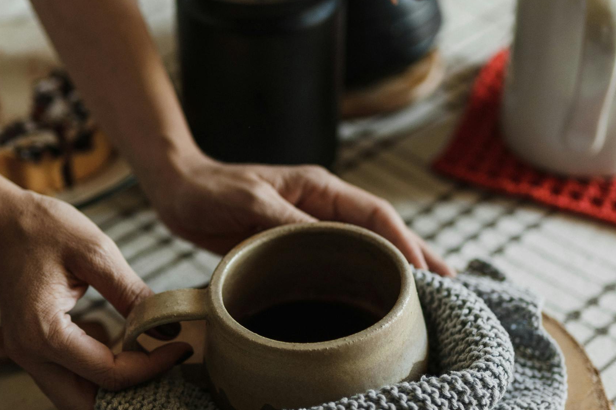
longest side of the ceramic mug seen at x=300, y=282 = 13 centimetres
d(the black ceramic jar seen at x=262, y=53, the ceramic mug seen at x=300, y=282) = 16 centimetres
